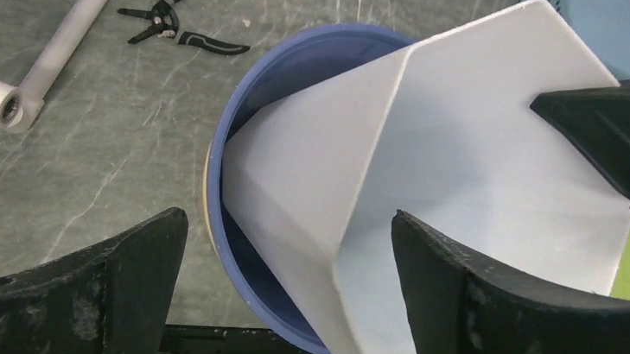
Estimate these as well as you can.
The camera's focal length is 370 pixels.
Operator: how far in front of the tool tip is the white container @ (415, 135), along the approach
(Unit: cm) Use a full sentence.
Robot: Moving straight along its axis, the tool tip reaches the level of the white container @ (415, 135) after 12.0 cm.
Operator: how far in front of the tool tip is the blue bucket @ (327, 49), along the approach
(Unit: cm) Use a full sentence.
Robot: Moving straight along its axis, the tool tip reaches the level of the blue bucket @ (327, 49) after 17.6 cm.
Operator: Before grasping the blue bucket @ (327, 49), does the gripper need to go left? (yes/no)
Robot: No
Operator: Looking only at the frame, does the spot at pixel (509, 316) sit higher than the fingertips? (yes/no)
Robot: No.
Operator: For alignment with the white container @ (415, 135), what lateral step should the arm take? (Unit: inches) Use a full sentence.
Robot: Seen from the wrist camera, the white container @ (415, 135) is offset from the fingertips by 3.5 in right.
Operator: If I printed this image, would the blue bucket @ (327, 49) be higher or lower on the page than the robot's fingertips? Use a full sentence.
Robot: In the image, the blue bucket @ (327, 49) appears higher than the robot's fingertips.
